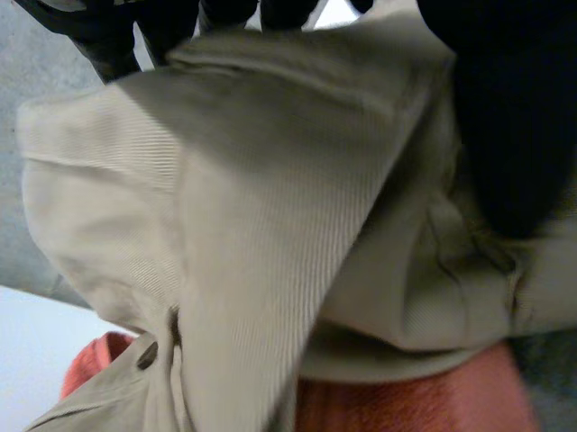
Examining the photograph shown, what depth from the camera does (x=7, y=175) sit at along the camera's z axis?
1.280 feet

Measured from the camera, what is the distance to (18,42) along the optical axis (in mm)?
366

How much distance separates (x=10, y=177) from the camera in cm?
39.2

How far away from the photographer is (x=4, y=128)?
379mm

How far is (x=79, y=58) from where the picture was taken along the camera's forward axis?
0.390m

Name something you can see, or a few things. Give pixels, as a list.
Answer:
- beige garment [271,226]
